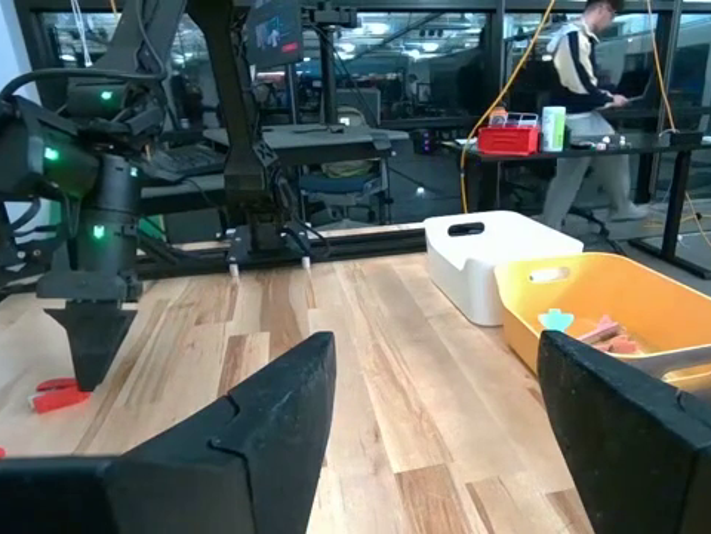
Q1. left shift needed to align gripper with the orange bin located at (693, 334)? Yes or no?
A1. No.

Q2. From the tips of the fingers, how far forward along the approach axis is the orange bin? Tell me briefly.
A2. About 26.3 cm.

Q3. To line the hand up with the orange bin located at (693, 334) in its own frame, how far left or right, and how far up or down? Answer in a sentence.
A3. Move the gripper 23.8 cm right and 14.1 cm down.

